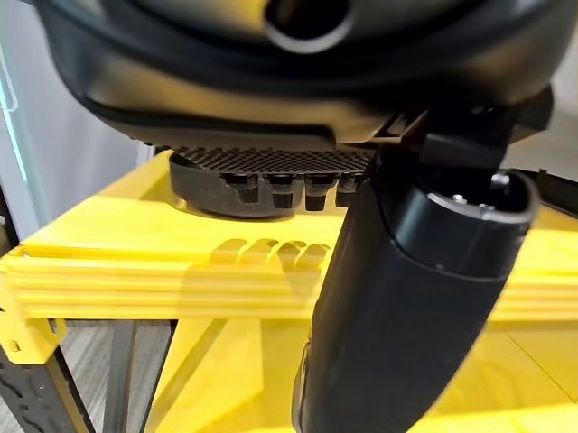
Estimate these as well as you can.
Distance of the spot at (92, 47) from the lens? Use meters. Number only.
0.043

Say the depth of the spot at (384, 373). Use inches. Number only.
2.6

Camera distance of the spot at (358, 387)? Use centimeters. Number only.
7.1

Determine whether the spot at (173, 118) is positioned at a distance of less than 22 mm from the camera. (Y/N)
N

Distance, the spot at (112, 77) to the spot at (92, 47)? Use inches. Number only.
0.2

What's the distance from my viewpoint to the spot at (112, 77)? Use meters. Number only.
0.047

